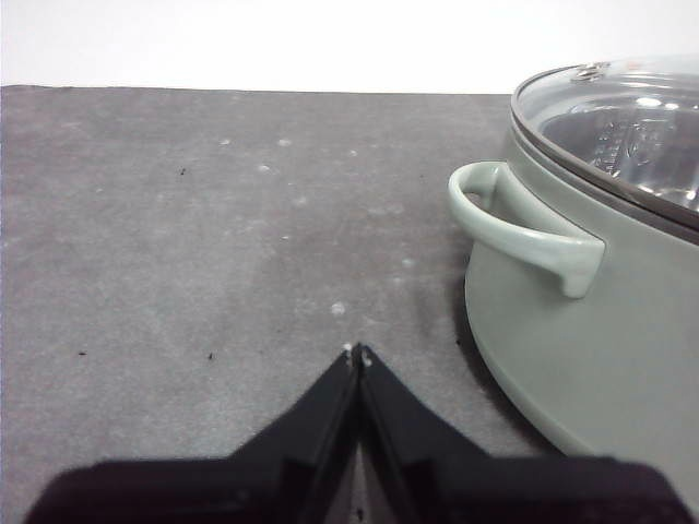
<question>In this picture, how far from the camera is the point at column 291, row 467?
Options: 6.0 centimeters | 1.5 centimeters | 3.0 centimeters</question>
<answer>6.0 centimeters</answer>
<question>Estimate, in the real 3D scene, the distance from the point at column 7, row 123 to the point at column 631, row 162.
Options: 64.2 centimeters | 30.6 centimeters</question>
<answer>64.2 centimeters</answer>
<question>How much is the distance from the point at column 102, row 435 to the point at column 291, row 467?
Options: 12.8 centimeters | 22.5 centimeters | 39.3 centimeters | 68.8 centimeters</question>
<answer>22.5 centimeters</answer>
